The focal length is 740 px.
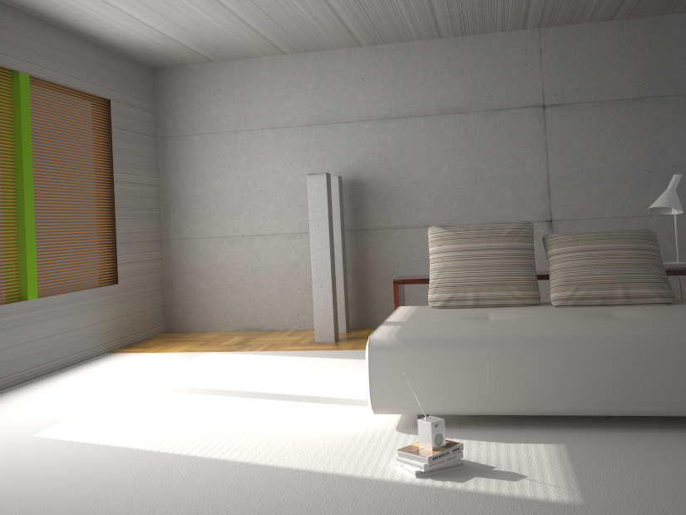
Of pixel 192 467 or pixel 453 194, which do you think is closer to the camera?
pixel 192 467

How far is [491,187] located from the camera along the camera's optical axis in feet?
26.0

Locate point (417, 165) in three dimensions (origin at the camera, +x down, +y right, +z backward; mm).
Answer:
(-1016, 814, -8051)

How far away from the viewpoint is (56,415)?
4915 millimetres

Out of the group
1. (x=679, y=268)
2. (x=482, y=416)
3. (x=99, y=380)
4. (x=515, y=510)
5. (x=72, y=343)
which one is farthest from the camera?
(x=72, y=343)

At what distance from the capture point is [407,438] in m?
4.04

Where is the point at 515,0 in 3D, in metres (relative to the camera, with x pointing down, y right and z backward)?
(-2.36, 1.59, -6.65)

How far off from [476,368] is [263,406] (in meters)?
1.54

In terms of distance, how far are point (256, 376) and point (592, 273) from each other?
8.71 feet

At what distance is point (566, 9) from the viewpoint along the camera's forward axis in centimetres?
706

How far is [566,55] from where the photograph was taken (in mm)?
7679

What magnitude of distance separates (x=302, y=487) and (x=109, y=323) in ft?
15.3

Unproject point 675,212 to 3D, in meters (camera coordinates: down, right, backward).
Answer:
(-0.34, 2.51, -5.60)

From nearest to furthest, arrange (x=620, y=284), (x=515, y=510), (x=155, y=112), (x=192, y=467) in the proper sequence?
(x=515, y=510)
(x=192, y=467)
(x=620, y=284)
(x=155, y=112)

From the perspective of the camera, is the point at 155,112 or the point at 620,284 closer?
the point at 620,284

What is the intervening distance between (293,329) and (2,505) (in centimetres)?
521

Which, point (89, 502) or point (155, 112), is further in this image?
point (155, 112)

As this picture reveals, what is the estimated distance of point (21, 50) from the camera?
6093 mm

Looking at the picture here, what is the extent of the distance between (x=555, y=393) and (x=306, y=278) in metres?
4.65

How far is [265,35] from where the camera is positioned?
739 centimetres

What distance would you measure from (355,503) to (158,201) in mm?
6145

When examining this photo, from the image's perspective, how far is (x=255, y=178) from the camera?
332 inches

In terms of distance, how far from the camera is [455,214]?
8.00m
